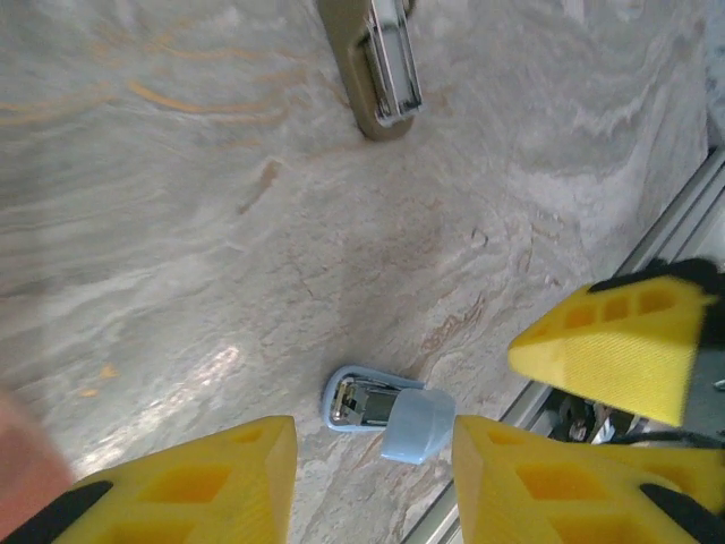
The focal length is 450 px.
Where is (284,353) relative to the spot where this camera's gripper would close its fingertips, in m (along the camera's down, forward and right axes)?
(-0.003, 0.082, -0.034)

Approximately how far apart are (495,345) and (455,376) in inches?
1.45

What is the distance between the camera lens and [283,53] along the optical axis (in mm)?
159

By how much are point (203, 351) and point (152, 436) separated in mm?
32

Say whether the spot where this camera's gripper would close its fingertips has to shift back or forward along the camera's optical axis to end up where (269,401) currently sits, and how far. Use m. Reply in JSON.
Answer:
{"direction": "forward", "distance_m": 0.081}

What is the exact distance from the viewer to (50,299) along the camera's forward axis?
0.125 m

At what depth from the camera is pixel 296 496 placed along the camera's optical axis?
0.616 feet

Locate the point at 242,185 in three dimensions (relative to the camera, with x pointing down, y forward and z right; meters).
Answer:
(-0.031, 0.156, -0.044)

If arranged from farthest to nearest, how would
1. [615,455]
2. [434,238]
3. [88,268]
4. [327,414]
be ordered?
1. [434,238]
2. [327,414]
3. [88,268]
4. [615,455]

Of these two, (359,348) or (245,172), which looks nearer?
(245,172)

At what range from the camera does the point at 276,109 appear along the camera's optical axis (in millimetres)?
160

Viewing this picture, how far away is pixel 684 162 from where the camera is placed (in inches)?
16.61

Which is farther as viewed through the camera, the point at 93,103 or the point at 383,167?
the point at 383,167

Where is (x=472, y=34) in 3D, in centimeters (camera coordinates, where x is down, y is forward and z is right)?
(-11.7, 21.8, 5.2)

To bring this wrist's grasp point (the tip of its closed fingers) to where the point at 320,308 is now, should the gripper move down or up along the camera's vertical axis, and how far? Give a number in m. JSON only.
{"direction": "up", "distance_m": 0.020}

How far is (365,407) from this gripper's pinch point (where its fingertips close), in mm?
93

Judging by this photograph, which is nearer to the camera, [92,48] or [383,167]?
[92,48]

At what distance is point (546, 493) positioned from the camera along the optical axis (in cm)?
7.1

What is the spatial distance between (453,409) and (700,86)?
1.442 ft

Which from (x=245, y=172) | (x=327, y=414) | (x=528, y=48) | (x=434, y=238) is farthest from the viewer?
(x=528, y=48)

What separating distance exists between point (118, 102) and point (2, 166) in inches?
1.35

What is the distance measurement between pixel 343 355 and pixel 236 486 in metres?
0.132

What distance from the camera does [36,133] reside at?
11.8 cm

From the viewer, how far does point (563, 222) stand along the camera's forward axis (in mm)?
295

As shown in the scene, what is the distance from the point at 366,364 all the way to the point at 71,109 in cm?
14.4

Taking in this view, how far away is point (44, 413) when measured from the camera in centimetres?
12.7

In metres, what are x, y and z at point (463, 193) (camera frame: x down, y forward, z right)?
(-0.041, 0.229, 0.049)
